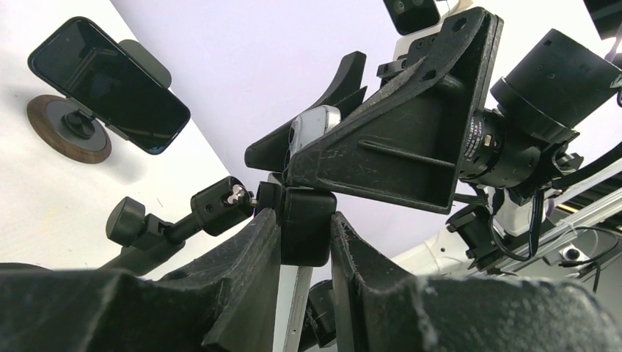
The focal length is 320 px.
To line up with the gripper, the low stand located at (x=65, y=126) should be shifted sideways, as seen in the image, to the right.
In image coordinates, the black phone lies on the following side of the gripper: left.
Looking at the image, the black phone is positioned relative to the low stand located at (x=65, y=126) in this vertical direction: up.
